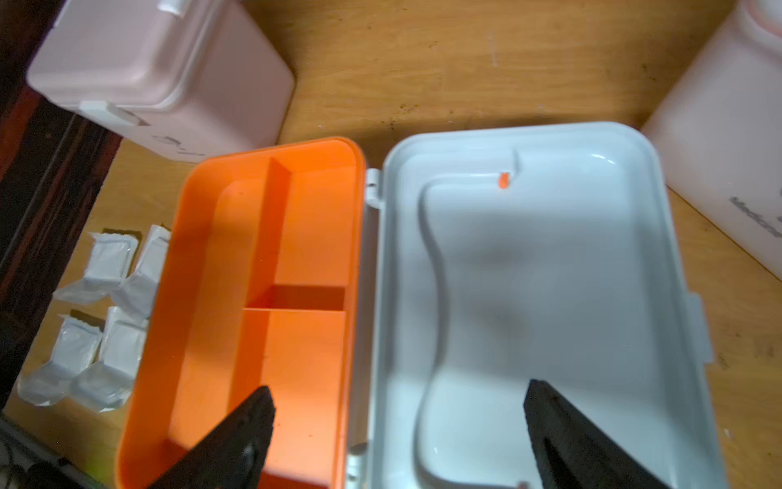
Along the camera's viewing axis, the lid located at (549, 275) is 16 cm out.
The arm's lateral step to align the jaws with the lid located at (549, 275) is 9 cm to the right.
